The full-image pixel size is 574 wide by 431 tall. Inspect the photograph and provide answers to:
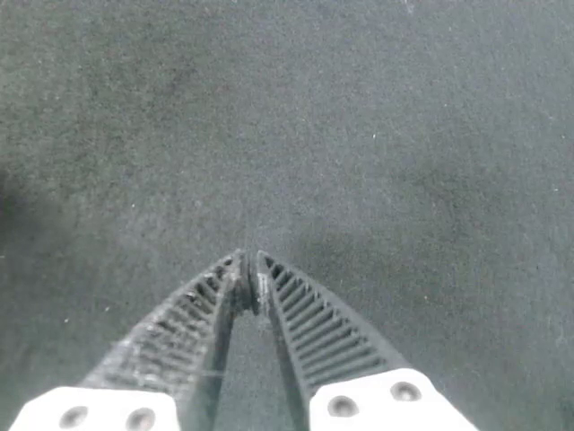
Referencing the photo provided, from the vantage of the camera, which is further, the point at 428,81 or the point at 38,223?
the point at 428,81

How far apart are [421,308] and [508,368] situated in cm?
4.5

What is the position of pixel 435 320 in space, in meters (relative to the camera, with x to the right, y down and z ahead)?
(0.067, 0.048, 0.178)

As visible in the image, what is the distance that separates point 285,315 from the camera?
0.103 meters

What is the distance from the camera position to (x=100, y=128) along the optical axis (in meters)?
0.184

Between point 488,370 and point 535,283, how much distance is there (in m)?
0.048

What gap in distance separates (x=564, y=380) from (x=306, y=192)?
14.0 cm

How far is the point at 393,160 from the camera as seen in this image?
20.1cm

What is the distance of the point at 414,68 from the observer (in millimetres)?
220

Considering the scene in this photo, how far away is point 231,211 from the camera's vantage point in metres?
0.181

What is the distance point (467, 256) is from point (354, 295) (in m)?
0.058

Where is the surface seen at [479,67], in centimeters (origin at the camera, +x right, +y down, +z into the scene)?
(10.9, -7.8, 22.6)

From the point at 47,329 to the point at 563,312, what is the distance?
8.71 inches

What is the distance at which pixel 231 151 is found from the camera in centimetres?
19.0

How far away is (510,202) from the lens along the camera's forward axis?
7.92 inches

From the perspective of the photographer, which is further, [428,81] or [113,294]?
[428,81]

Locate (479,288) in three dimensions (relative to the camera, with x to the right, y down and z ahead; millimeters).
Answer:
(89, 36, 185)

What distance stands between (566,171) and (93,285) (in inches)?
9.16

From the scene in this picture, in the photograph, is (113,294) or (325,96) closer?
(113,294)

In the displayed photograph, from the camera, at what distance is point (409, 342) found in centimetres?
17.4

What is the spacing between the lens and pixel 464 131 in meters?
0.212
